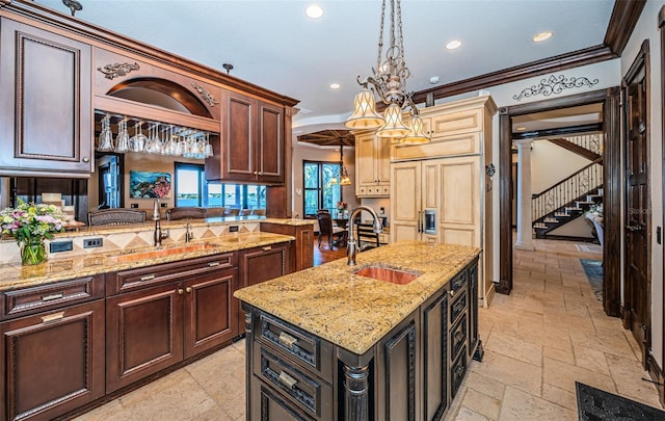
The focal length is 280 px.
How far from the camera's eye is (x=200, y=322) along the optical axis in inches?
93.7

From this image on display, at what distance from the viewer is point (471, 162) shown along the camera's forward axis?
3426 millimetres

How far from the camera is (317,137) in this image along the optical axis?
805cm

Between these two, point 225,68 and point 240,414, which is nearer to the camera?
point 240,414

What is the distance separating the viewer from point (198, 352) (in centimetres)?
239

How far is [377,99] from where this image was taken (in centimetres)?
466

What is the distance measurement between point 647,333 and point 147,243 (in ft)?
13.8

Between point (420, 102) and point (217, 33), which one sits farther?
point (420, 102)

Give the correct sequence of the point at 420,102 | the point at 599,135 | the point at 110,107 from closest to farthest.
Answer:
the point at 110,107 < the point at 420,102 < the point at 599,135

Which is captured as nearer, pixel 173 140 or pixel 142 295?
pixel 142 295

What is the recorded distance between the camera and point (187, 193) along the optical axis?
7.62 m

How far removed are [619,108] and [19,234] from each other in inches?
213

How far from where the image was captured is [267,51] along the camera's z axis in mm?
3180

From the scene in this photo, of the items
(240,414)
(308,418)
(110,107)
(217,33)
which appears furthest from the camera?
(217,33)

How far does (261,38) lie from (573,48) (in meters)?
3.42

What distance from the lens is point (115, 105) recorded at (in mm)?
2268

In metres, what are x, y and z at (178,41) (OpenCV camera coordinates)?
(-1.60, -1.76, 2.96)

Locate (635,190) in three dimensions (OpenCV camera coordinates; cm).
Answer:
(280, -18, 262)

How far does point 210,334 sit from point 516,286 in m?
4.27

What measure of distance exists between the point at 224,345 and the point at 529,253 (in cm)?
709

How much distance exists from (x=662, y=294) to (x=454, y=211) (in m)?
1.89

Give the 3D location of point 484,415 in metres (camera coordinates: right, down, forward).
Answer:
(0.96, 1.29, 1.79)

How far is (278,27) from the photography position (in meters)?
2.70
